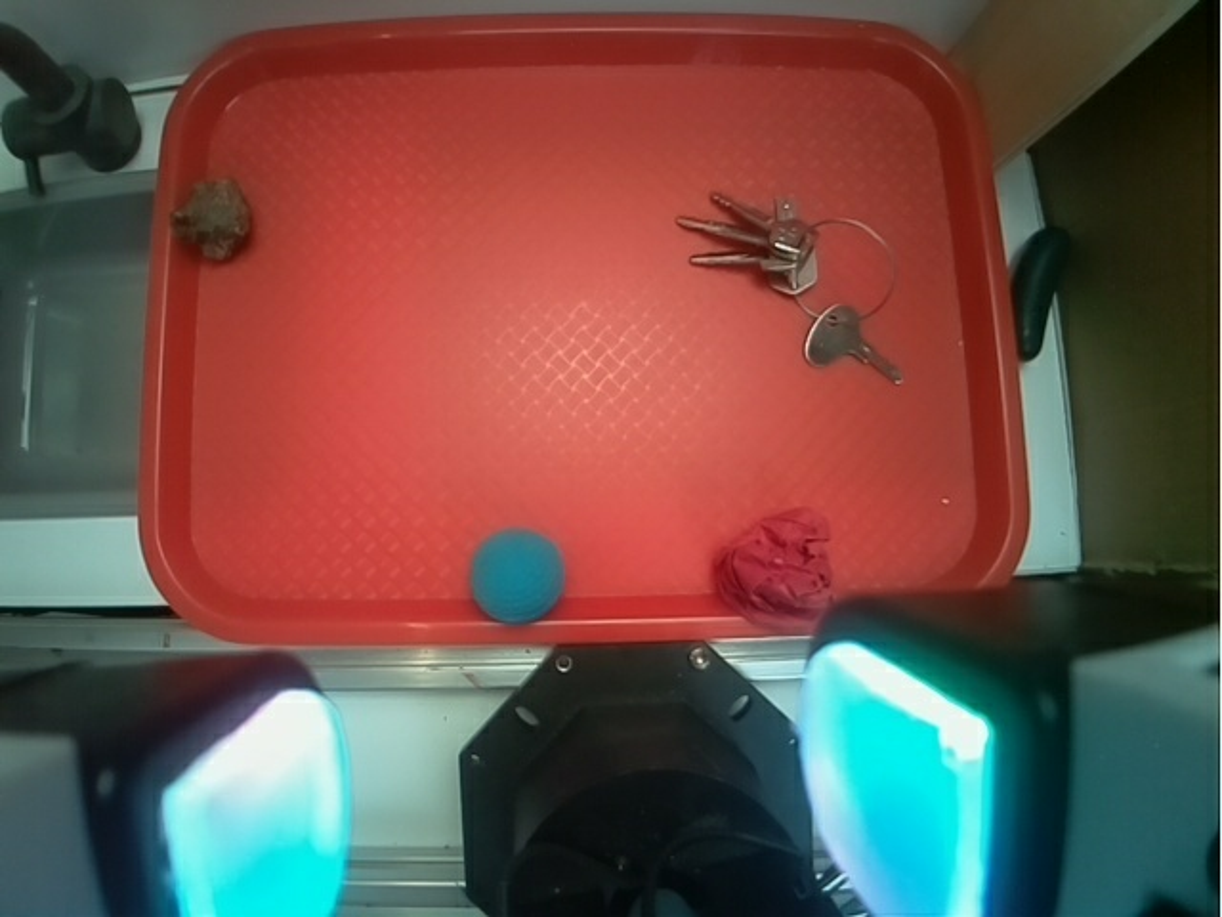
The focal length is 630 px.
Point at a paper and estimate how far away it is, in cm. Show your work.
Pixel: (776, 566)
Edges: (768, 516), (775, 621)
Size in the image = sqrt((775 - 768)^2 + (621 - 516)^2) = 105 px
True size ≈ 4.7 cm
Distance from the camera = focal length * true size / size in the image = 630 * 4.7 / 105 = 28.2 cm
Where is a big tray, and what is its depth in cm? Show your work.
Pixel: (571, 323)
Edges: (147, 339), (1011, 317)
Size in the image = sqrt((1011 - 147)^2 + (339 - 317)^2) = 864 px
True size ≈ 41.9 cm
Distance from the camera = focal length * true size / size in the image = 630 * 41.9 / 864 = 30.6 cm
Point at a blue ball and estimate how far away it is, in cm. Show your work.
Pixel: (518, 577)
Edges: (517, 530), (517, 625)
Size in the image = 625 - 530 = 95 px
True size ≈ 4.1 cm
Distance from the camera = focal length * true size / size in the image = 630 * 4.1 / 95 = 27.2 cm
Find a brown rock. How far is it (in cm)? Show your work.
Pixel: (212, 220)
Edges: (194, 246), (242, 189)
Size in the image = sqrt((242 - 194)^2 + (246 - 189)^2) = 75 px
True size ≈ 3.7 cm
Distance from the camera = focal length * true size / size in the image = 630 * 3.7 / 75 = 31.1 cm
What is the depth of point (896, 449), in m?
0.304
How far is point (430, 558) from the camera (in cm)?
29.8
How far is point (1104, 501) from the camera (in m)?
0.292
